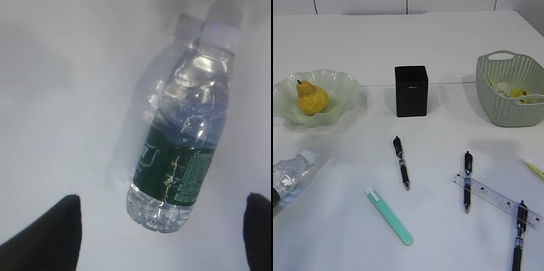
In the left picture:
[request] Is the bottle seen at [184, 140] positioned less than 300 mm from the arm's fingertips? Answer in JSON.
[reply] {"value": true}
